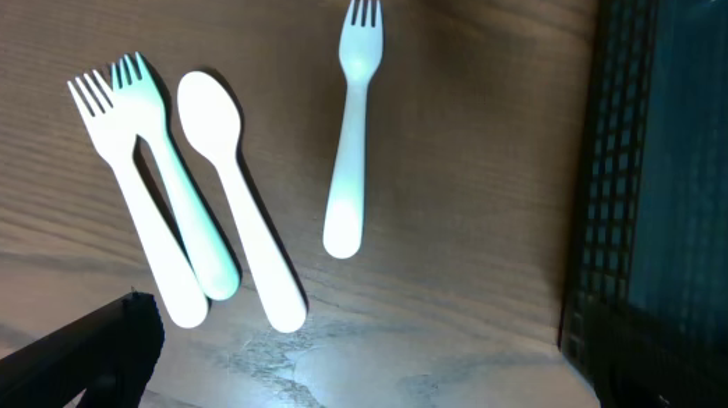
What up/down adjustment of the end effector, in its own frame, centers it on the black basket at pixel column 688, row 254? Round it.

Down 10 cm

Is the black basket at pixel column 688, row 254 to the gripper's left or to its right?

Right

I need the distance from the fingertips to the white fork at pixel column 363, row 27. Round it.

21 cm

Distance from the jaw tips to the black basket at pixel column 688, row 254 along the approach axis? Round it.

14 cm

